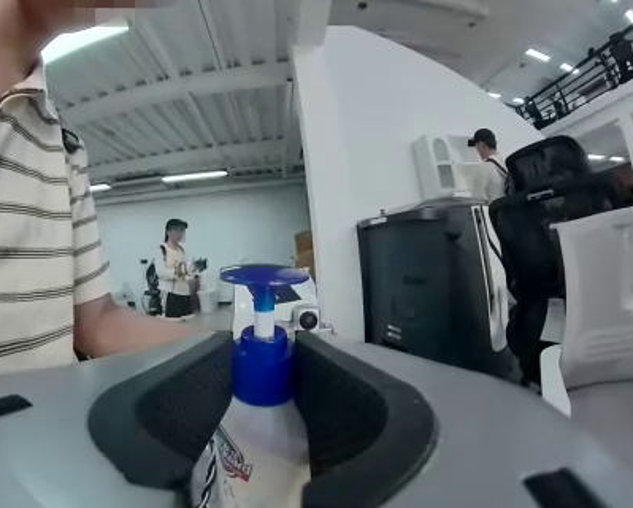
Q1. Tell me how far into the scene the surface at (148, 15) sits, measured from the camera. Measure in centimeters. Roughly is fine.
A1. 88 cm.

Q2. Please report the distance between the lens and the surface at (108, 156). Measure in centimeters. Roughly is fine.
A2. 272 cm.

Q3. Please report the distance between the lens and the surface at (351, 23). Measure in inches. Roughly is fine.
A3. 146 in.

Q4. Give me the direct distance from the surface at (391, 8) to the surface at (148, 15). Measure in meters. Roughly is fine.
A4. 5.14 m.

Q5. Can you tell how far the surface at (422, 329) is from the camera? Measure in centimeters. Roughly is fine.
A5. 110 cm.

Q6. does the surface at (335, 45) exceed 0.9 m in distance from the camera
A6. Yes.

